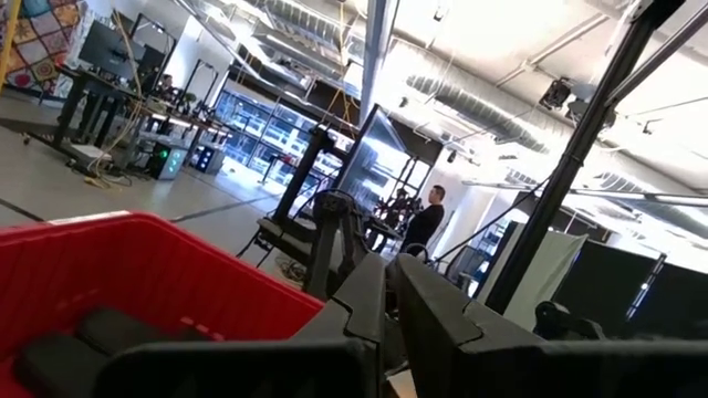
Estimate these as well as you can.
The actual distance between pixel x=416, y=281 and pixel x=664, y=307 is close to 3.74 m.
The actual distance between pixel x=599, y=316 and pixel x=604, y=253 is close to 0.66 m.
The actual distance between pixel x=21, y=365 and pixel x=21, y=276 is close to 0.13 m.
The camera sees pixel x=277, y=112 at a depth of 5.93 m.
Of pixel x=599, y=316 and pixel x=416, y=281, the camera is closer to pixel x=416, y=281.
In camera coordinates, pixel x=21, y=276 has a depth of 0.41 m.
When pixel x=21, y=365 and pixel x=664, y=307 are compared by camera distance, the farther is pixel x=664, y=307.
